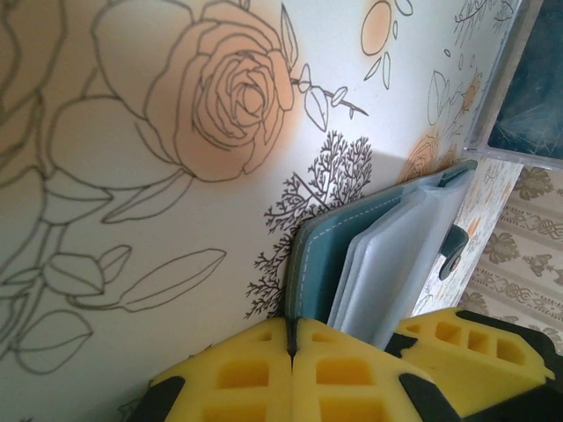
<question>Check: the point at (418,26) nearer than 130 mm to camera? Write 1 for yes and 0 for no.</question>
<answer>1</answer>
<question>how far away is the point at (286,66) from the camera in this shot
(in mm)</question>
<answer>58 mm from the camera.</answer>
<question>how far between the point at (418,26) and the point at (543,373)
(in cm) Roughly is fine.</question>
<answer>About 13 cm apart.</answer>
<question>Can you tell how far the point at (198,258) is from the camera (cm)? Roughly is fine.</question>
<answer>That's 6 cm.</answer>
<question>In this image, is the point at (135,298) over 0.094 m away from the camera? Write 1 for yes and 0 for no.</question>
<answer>0</answer>
